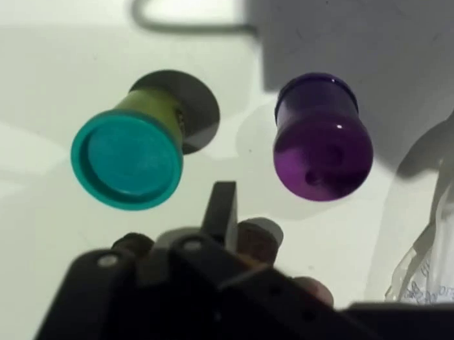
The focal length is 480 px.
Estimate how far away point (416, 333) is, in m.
0.089
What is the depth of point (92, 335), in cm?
8.5
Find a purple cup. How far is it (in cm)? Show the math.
Location: (322, 151)
Edge pixels: (275, 137), (370, 137)
Apparent size = 370 - 275 = 95 px
Physical size: about 4.2 cm
Distance from the camera = focal length * physical size / apparent size = 480 * 4.2 / 95 = 21.2 cm
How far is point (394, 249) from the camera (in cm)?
30.8
